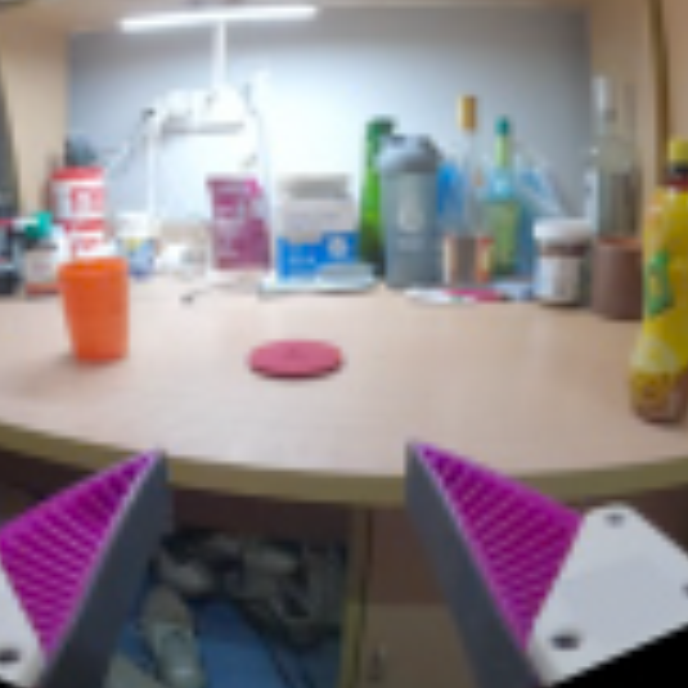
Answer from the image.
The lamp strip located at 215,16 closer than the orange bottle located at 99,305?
no
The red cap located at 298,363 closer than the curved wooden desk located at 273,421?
no
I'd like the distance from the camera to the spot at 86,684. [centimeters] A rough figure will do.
8 cm
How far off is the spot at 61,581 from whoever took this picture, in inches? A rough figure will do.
3 in
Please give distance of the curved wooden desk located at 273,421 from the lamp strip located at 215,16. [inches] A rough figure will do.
24 in
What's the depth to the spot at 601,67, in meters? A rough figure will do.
0.80 m
